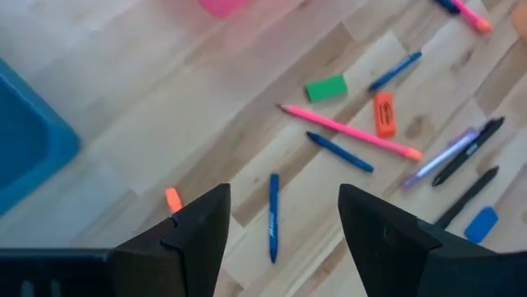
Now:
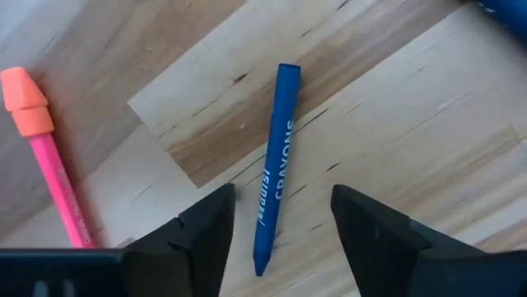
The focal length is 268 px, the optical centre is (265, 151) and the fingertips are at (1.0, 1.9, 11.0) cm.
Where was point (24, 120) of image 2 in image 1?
[174, 208]
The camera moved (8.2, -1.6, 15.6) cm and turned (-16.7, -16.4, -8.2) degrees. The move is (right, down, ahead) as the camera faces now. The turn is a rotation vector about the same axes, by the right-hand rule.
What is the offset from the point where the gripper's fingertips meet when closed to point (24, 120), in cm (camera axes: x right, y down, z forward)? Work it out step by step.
Match in image 1: (174, 208)
Lens distortion: small
Corrected for the turn = (174, 208) rotated by (16.7, 16.4, 8.2) degrees = (254, 121)
Shift in x = 254 - 24 = 230 px
Pixels from centre = 254 - 265 = -11 px
Depth = (focal length × move right - pixels from centre × move ahead) / shift = (268 × 8.2 - (-11) × 15.6) / 230 = (2197.6 - (-171.6)) / 230 = 2369.2 / 230 = 10.3 cm
Right of the camera = (x - centre x) × depth / focal length = (24 - 265) × 10.3 / 268 = -9.3 cm
Down from the camera = (y - centre y) × depth / focal length = (120 - 151) × 10.3 / 268 = -1.2 cm
From the fingertips = (right, down, depth) - fingertips = (-9.3, -1.2, 10.3) - (1.0, 1.9, 11.0) = (-10.3, -3.1, -0.7) cm
Between the fingers? no
